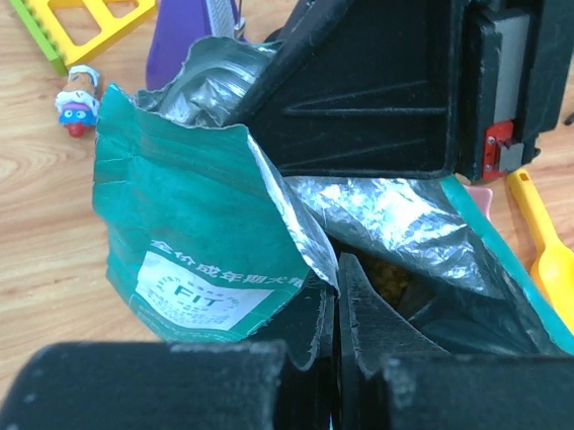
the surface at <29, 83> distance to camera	50 centimeters
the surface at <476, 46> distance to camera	10 centimeters
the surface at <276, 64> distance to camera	12 centimeters
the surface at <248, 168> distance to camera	13 centimeters
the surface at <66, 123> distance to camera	46 centimeters
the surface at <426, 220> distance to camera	14 centimeters
